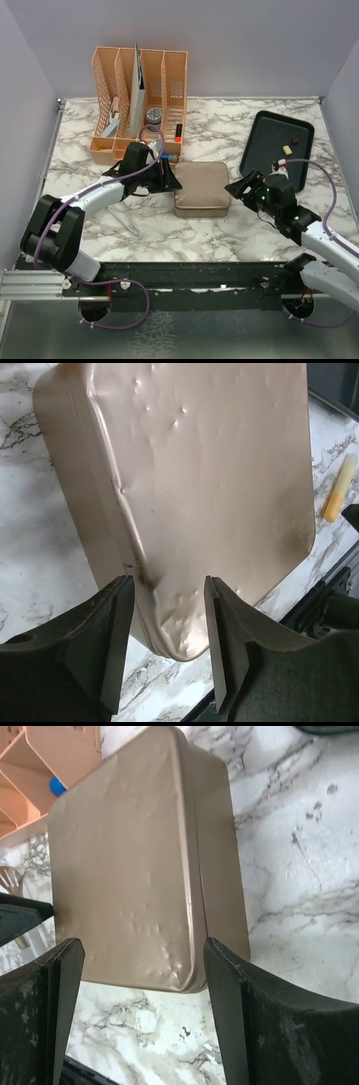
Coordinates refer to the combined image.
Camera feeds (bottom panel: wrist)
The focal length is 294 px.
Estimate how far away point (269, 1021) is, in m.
0.065
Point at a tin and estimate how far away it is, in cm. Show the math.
Location: (122, 875)
Edge pixels: (129, 743), (158, 989)
Span in pixels = √((158 − 129)² + (989 − 743)²) = 248 px
Actual span ≈ 18.0 cm
Depth = focal length × actual span / span in pixels = 294 × 18.0 / 248 = 21.3 cm
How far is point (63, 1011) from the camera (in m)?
0.116
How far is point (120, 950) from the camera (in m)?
0.236
